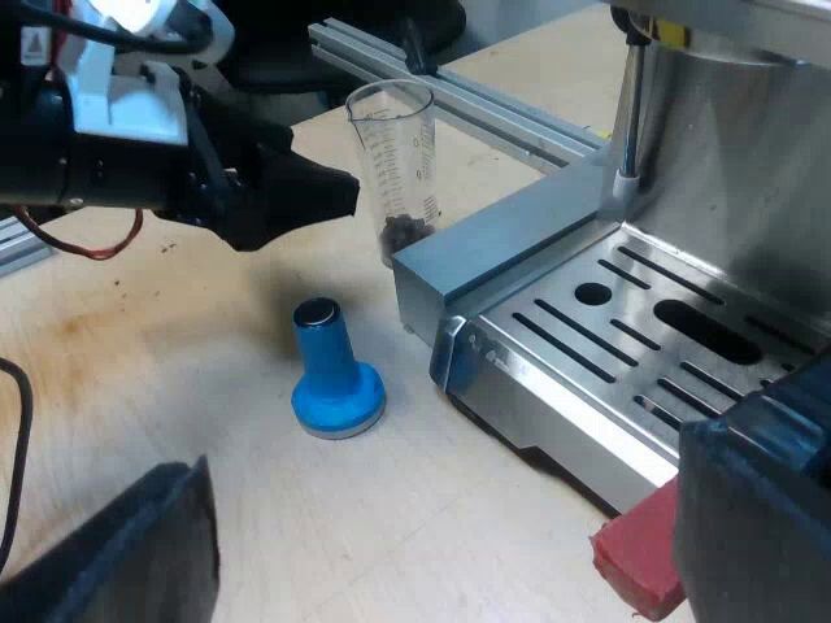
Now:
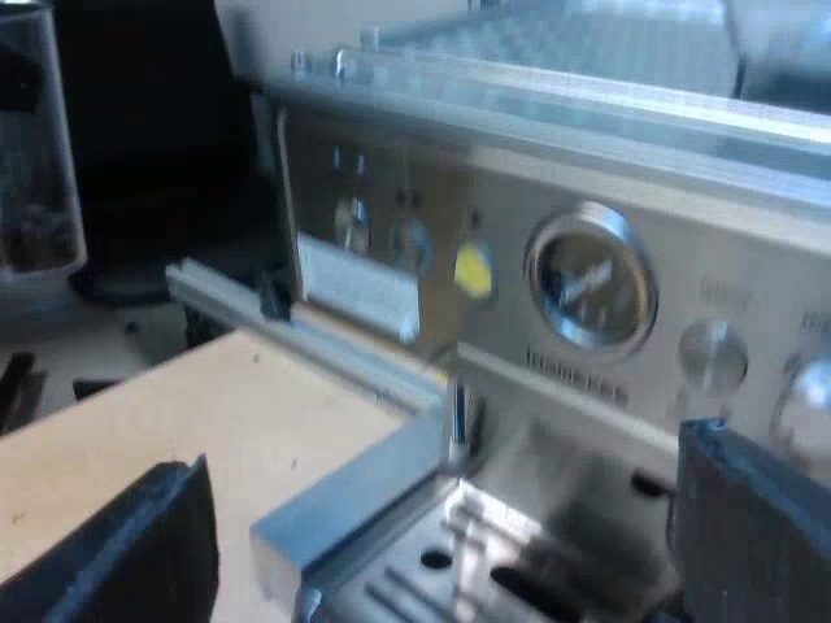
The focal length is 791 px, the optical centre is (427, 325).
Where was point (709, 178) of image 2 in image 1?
out of view
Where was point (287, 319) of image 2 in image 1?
[434, 75]
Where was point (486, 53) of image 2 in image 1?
out of view
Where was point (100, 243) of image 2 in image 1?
[245, 29]
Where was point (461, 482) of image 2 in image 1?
[623, 225]
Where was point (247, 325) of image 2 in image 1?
[390, 80]
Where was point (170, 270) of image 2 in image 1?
[313, 27]
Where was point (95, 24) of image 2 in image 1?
out of view
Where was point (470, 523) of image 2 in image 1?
[633, 264]
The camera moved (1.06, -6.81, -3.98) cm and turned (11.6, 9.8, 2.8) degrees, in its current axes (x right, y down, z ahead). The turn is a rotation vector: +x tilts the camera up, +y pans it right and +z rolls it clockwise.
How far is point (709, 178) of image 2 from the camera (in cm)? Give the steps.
In image 1: out of view, so can't triangulate
Estimated depth ≈ 20.3 cm
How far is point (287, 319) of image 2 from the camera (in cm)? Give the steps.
In image 1: (434, 75)
Lens distortion: small
Corrected for the turn = (434, 75) rotated by (-11.6, -9.8, -2.8) degrees = (292, 244)
Disparity in y = 244 − 319 = -75 px
Pixels from centre = 244 − 325 = -81 px
Depth = (focal length × move down − pixels from centre × move ahead) ÷ disparity = (791 × (-6.81) − (-81) × (-3.98)) ÷ (-75) = (-5386.71 − 322.38) ÷ (-75) = -5709.09 ÷ (-75) = 76.1 cm
